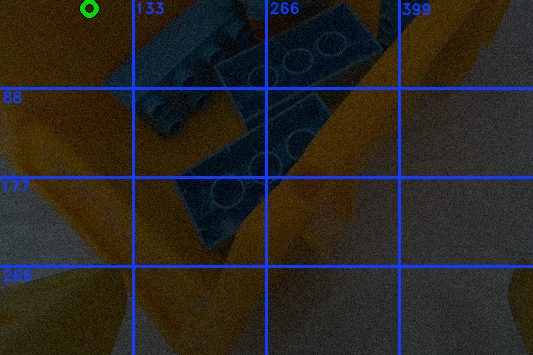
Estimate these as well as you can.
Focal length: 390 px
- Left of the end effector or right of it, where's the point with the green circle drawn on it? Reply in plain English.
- left
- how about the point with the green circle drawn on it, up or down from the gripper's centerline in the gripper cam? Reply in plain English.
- I'd say up.
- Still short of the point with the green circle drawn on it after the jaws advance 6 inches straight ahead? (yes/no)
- no
